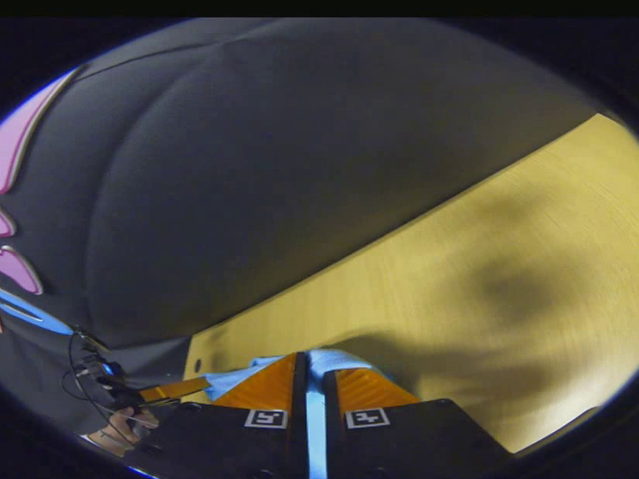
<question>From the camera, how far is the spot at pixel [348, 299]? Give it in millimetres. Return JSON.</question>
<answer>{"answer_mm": 306}</answer>
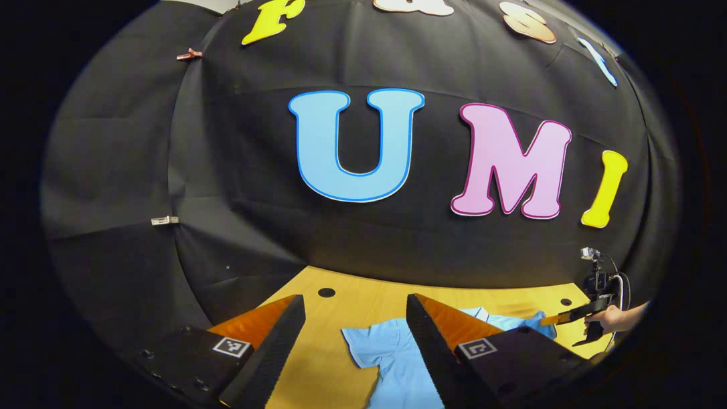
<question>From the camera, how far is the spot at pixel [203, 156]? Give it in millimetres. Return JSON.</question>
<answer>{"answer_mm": 592}</answer>
